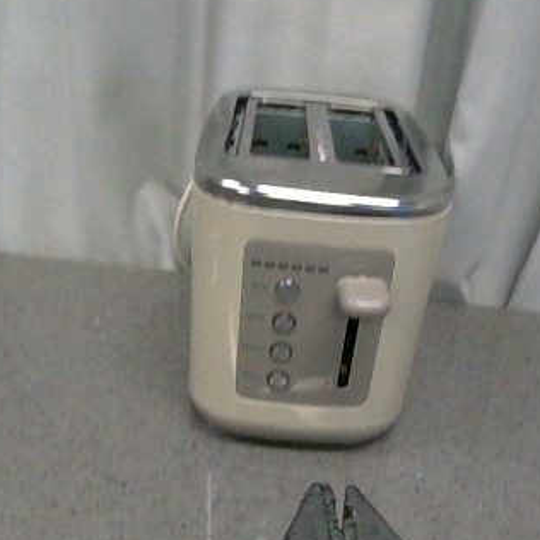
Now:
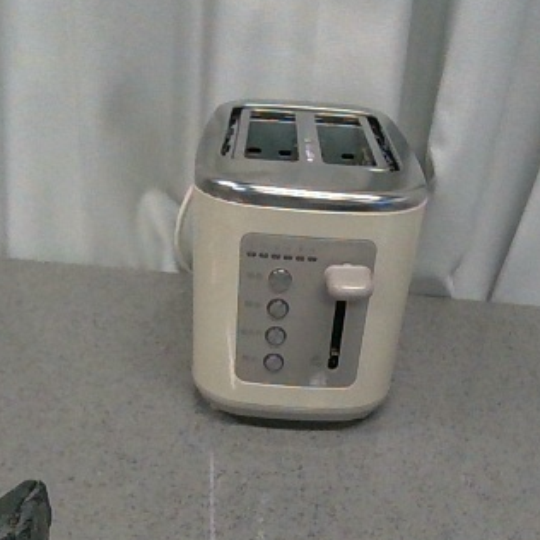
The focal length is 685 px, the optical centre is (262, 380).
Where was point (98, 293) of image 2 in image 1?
[91, 292]
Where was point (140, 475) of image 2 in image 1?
[130, 501]
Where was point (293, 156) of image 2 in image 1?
[303, 152]
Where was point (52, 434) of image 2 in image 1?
[35, 452]
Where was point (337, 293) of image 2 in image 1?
[350, 309]
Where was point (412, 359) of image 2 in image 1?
[425, 371]
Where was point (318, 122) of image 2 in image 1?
[331, 115]
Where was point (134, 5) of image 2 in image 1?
out of view
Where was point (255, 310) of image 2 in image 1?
[259, 323]
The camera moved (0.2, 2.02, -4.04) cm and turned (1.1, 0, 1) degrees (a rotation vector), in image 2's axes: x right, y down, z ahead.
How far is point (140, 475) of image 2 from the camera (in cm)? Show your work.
Same point in image 1: (130, 501)
Lens distortion: small
Without the rotation = (130, 501) rotated by (-1.1, 0, -1) degrees = (132, 517)
Parallax in y = 517 - 475 = 42 px
Pixels from centre = 517 - 380 = 137 px
Depth = (focal length * move down - pixels from centre * move ahead) / parallax = (685 * 2.02 - 137 * (-4.04)) / 42 = (1383.7 - (-553.48)) / 42 = 1937.18 / 42 = 46.1 cm
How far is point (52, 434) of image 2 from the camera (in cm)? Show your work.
Same point in image 1: (35, 452)
Lens distortion: small
Without the rotation = (35, 452) rotated by (-1.1, 0, -1) degrees = (36, 469)
Parallax in y = 469 - 434 = 35 px
Pixels from centre = 469 - 380 = 89 px
Depth = (focal length * move down - pixels from centre * move ahead) / parallax = (685 * 2.02 - 89 * (-4.04)) / 35 = (1383.7 - (-359.56)) / 35 = 1743.26 / 35 = 49.8 cm
